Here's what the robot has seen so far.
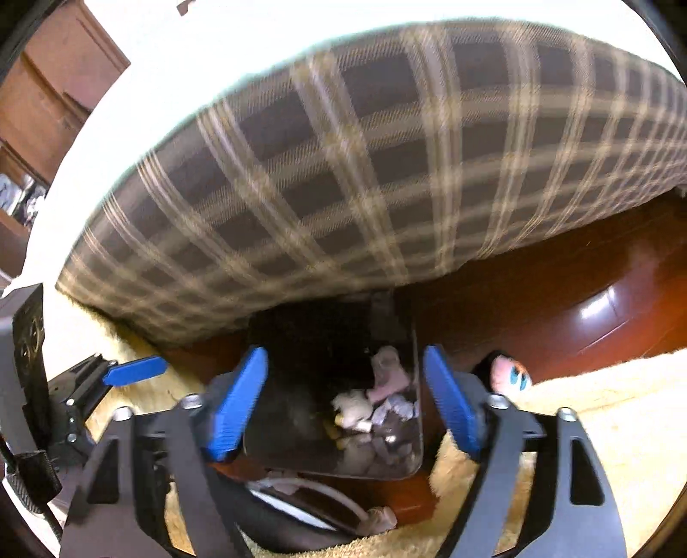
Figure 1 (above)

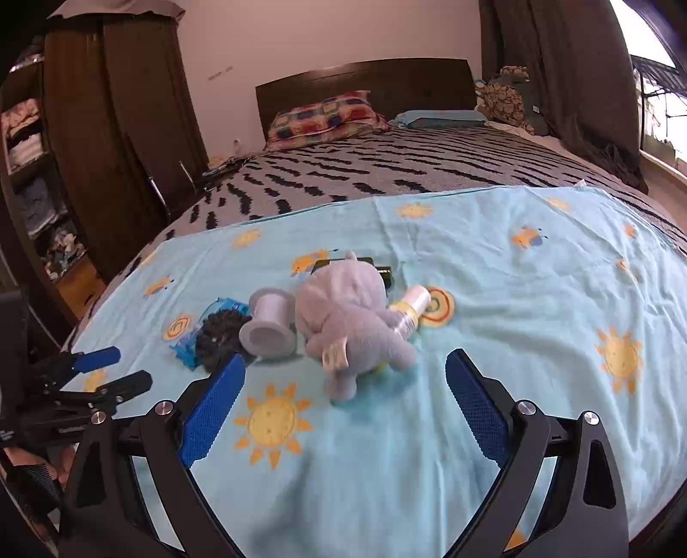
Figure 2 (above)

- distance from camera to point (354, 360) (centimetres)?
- 13.9 cm
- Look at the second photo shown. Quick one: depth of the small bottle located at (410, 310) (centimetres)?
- 20.5 cm
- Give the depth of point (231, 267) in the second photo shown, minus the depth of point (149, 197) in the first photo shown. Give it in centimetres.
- 28.1 cm
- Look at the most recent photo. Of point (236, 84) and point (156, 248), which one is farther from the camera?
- point (236, 84)
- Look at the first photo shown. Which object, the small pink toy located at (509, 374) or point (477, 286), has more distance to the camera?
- point (477, 286)
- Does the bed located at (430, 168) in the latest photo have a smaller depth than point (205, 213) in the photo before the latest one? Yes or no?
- no
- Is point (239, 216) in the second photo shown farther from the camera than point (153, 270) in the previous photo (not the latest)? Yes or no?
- yes
